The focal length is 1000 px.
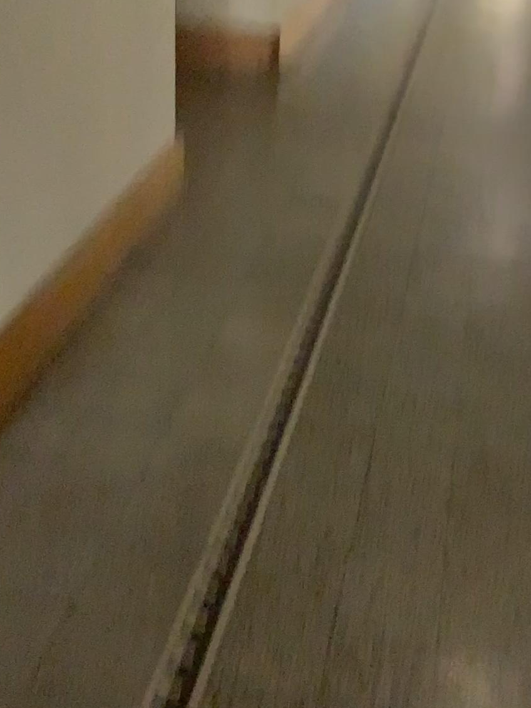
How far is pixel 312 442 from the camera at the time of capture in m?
2.41

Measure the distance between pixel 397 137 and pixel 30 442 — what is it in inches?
91.1

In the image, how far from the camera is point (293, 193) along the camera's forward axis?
12.0 ft

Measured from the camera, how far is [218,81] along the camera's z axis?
4.68 m

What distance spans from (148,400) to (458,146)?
2.09 metres

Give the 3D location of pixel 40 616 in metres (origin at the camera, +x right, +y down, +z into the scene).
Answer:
(-0.42, 0.49, 1.91)

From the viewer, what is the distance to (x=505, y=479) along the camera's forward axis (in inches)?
91.3

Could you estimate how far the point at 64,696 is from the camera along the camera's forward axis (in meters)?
1.77

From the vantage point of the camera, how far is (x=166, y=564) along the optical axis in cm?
203

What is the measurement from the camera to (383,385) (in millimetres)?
2628

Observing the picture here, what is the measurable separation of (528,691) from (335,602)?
1.31ft

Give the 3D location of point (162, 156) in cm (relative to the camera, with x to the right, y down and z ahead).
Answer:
(-34, -66, 333)

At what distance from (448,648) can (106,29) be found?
73.8 inches

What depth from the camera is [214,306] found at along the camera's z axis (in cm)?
292

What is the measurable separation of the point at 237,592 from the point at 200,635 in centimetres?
13

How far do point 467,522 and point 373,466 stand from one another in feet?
0.87

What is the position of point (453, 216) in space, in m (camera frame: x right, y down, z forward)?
(0.68, -0.49, 3.54)

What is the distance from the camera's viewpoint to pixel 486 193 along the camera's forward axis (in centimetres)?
370
